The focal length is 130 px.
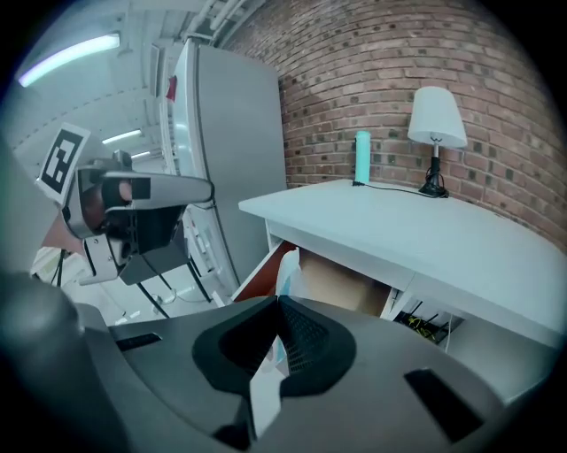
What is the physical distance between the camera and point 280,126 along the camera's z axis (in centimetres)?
67.6

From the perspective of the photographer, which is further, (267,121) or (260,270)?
(267,121)

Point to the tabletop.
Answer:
(444,234)

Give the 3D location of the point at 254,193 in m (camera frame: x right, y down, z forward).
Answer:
(-0.144, -0.182, 0.681)

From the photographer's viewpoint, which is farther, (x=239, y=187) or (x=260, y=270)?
(x=239, y=187)

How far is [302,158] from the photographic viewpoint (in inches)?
29.82

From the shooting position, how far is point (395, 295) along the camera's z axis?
16.1 centimetres

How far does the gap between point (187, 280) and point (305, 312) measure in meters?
1.395

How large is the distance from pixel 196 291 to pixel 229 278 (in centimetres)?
58.7

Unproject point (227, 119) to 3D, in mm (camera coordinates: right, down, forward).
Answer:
(-240, -472, 466)

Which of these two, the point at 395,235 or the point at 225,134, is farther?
the point at 225,134

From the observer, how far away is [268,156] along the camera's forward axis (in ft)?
2.229

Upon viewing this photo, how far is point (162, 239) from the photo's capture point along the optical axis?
0.401 ft

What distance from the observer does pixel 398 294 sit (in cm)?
16.0

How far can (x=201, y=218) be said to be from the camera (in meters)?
0.641

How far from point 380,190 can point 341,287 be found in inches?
11.98

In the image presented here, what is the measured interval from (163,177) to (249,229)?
2.091ft

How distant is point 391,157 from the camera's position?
44.0 cm

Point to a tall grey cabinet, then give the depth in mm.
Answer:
[235, 169], 568 mm
